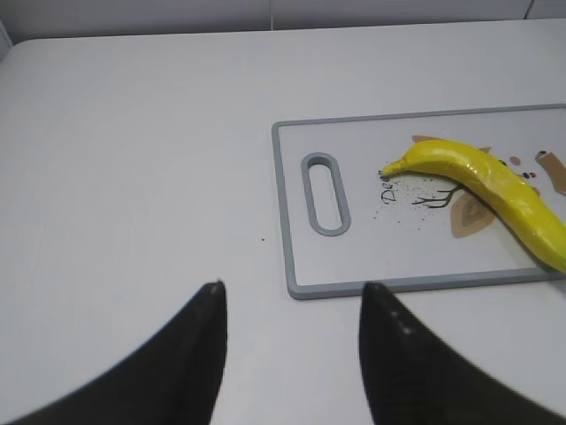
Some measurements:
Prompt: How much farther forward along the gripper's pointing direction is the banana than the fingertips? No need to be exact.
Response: Approx. 32 centimeters

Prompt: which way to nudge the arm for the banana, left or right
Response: Right

